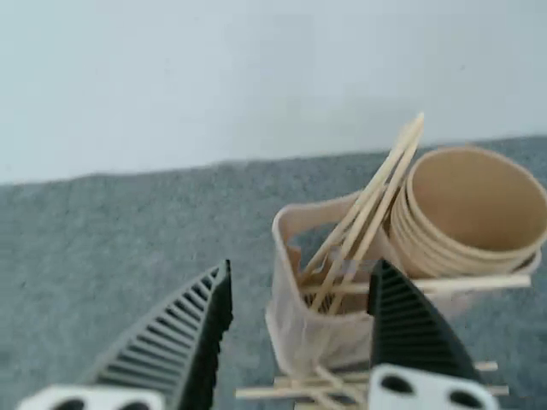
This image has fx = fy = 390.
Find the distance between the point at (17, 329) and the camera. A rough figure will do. Approx. 35 cm.
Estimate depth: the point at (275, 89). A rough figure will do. Approx. 42 cm.
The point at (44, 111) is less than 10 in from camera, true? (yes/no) No.
